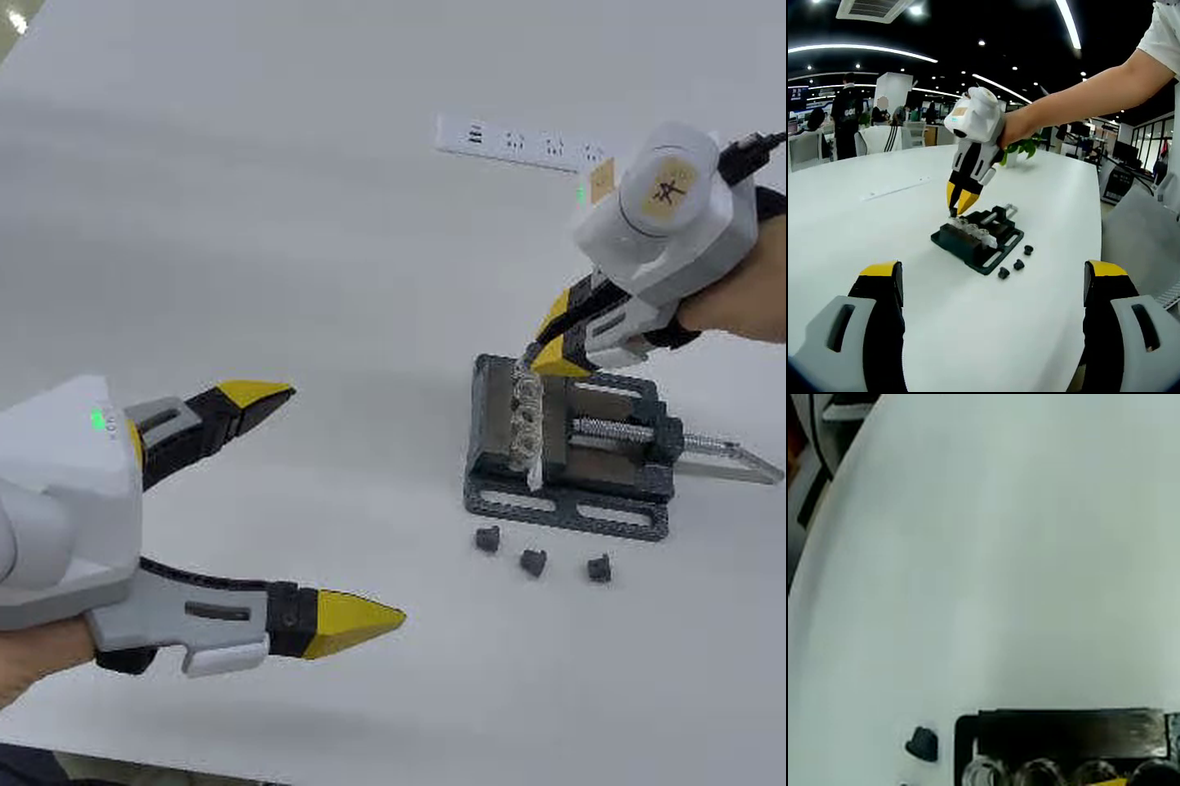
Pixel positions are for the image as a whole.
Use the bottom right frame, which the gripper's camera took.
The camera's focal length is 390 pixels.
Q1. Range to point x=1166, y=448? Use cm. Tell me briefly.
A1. About 25.1cm from the camera.

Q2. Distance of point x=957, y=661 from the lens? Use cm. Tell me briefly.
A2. Roughly 23.2cm.

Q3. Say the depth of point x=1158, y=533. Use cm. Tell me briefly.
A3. 22.3cm.

